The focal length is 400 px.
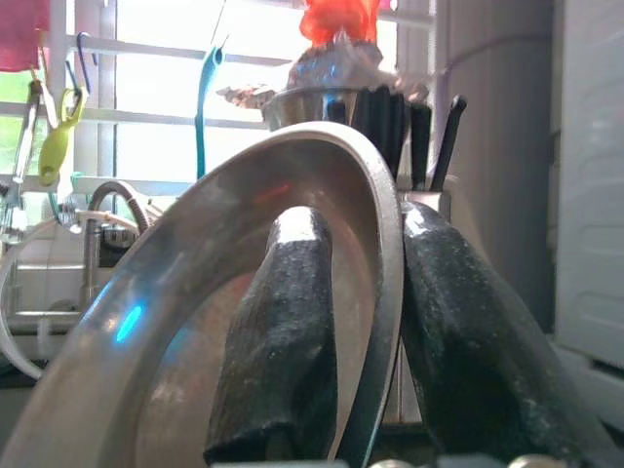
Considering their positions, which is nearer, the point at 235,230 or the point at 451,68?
the point at 235,230

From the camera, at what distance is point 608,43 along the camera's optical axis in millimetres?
436

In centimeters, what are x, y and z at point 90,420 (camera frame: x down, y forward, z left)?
(9.3, 18.6, 10.6)

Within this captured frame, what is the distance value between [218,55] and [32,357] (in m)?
0.45

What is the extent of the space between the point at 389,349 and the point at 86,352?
0.623 feet

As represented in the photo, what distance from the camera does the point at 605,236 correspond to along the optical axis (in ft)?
1.46

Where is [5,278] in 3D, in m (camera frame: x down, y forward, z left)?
(0.062, 0.464, 0.366)

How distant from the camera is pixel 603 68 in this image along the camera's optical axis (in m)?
0.45

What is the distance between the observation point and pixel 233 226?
0.21 m

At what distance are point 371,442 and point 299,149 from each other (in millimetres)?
118

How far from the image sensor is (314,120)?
0.46 meters

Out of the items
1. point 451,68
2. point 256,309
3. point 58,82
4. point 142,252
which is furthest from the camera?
point 451,68

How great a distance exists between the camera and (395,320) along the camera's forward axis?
0.07m

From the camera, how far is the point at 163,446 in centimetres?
17.0

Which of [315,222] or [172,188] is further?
[172,188]

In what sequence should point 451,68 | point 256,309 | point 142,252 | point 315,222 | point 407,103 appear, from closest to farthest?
point 256,309
point 315,222
point 142,252
point 407,103
point 451,68

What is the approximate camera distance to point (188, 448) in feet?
0.54

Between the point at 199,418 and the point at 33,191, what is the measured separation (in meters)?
0.44

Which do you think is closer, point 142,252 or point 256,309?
point 256,309

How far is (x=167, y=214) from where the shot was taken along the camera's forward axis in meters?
0.21

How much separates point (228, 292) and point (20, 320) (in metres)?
0.40

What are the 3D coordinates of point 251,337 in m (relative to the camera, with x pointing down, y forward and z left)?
(0.017, 0.060, 0.009)

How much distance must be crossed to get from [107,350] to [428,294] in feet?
0.64
